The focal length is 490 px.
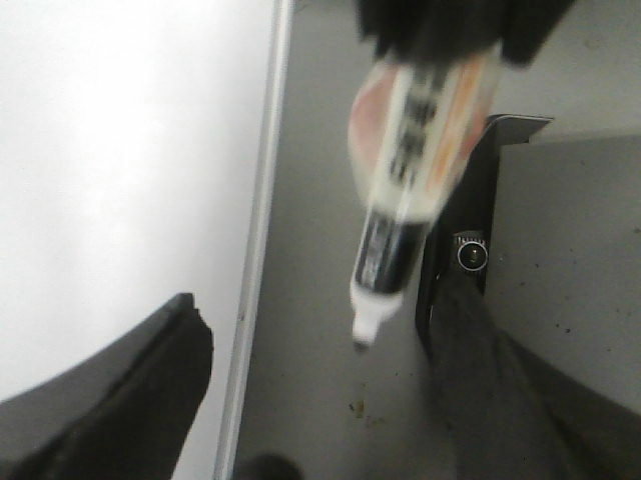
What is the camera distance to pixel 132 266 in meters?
0.300

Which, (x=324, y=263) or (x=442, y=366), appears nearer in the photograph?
(x=442, y=366)

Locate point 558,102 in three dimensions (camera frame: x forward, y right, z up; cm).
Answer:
(103.0, 49.3, 24.0)

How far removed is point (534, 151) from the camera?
0.726 meters

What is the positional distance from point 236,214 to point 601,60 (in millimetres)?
979

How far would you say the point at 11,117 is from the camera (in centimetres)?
24.3

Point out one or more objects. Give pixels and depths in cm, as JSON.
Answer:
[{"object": "marker", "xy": [401, 221], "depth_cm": 10.3}, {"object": "screw", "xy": [469, 252], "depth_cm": 85.6}]

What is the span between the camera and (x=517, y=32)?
0.085 metres

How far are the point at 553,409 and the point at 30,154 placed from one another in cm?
26.2

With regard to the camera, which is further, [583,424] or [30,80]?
[30,80]

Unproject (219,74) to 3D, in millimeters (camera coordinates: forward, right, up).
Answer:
(336, -69, 98)

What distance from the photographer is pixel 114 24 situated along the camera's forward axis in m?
0.278

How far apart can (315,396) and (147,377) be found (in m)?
1.023

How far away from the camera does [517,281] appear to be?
72.1 centimetres

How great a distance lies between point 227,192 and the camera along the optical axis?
352 mm

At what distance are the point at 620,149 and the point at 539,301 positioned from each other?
220mm

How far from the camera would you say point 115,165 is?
28.6cm

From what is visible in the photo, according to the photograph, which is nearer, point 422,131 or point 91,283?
point 422,131
